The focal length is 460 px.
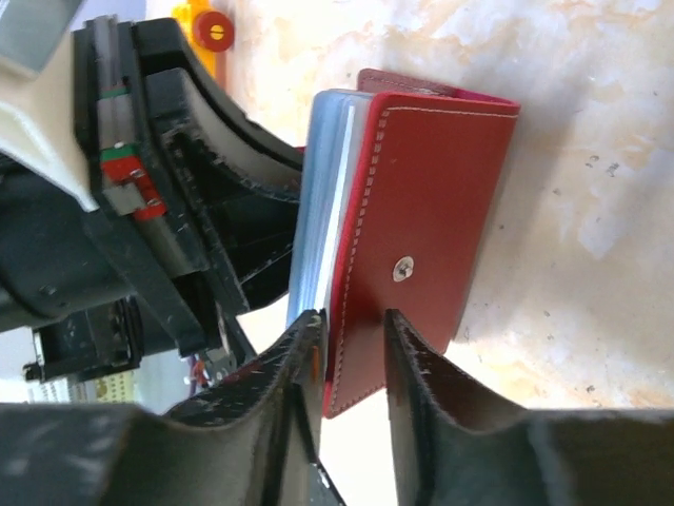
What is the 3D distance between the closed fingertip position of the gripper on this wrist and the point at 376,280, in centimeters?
1.6

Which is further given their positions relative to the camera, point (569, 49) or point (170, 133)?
point (569, 49)

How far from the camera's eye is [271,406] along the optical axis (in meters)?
0.074

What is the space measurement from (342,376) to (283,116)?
0.647 ft

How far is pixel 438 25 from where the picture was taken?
0.181 m

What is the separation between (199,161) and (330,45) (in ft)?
0.478

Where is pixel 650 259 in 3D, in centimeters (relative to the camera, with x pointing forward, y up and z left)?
(12.8, -0.2, -9.2)

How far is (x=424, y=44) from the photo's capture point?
0.620 ft

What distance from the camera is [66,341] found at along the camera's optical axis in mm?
379

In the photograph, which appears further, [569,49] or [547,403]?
[547,403]

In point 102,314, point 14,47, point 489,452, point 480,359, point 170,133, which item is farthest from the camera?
point 102,314

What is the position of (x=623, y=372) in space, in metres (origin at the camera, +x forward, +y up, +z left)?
(0.138, -0.038, -0.091)

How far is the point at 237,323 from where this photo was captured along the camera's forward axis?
42.3 centimetres

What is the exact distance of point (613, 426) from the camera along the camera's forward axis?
32mm

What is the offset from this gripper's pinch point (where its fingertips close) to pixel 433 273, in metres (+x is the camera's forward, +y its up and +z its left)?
(0.014, 0.014, -0.030)

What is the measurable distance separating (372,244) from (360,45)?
0.436 ft

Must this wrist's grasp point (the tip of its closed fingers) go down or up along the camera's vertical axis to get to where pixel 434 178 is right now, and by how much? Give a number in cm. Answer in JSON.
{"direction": "up", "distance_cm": 4.5}

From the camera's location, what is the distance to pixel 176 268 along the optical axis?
0.455ft

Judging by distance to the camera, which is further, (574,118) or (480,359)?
(480,359)

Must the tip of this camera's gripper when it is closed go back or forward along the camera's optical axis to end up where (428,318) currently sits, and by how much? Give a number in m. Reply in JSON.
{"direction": "forward", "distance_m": 0.026}

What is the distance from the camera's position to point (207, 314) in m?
0.172

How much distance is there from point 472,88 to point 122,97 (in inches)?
4.80

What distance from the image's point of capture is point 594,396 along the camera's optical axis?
5.81 inches

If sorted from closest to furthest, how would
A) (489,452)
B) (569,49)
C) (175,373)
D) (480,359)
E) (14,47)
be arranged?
(489,452)
(14,47)
(569,49)
(480,359)
(175,373)

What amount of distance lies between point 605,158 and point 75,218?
158 mm

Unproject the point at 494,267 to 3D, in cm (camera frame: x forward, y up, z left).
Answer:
(17.5, -0.6, -6.2)

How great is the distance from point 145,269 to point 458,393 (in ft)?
0.311
